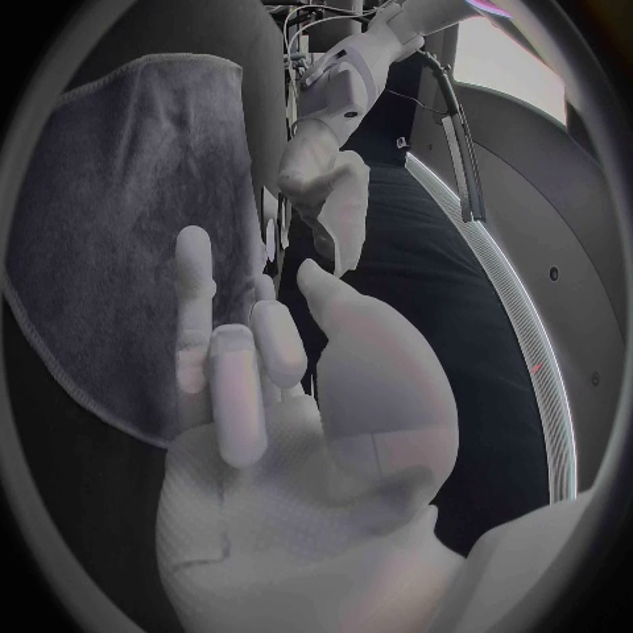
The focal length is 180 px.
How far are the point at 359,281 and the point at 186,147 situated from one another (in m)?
1.091

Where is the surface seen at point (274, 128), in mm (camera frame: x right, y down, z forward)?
(-101, -408, 371)

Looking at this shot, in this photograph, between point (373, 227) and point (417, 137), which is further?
point (417, 137)

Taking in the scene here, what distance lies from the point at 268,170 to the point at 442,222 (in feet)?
6.116

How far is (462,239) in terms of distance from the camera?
1315 millimetres

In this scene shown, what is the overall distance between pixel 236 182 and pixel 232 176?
0.041 feet

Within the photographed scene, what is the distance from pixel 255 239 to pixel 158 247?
22.1cm

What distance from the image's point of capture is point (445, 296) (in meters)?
1.036

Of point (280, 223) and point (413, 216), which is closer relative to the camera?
point (280, 223)

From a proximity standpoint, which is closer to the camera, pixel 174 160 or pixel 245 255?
pixel 174 160

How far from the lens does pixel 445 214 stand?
4.935 feet

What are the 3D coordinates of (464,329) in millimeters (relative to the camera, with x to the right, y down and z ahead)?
(1006, 66, 911)

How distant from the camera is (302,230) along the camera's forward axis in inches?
50.68

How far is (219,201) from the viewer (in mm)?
174

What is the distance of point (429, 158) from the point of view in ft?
5.405

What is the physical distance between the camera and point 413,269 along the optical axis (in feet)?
3.760

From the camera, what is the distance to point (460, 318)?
3.114 ft

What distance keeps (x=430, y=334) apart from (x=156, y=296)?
116.8 centimetres

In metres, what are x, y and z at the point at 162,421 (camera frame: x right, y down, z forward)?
(-0.111, 0.062, 0.095)

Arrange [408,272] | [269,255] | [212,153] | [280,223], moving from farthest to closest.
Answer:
1. [408,272]
2. [280,223]
3. [269,255]
4. [212,153]

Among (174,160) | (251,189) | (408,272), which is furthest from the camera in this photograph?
(408,272)

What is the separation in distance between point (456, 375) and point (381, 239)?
95.2 centimetres

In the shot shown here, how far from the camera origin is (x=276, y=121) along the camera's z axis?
375 mm
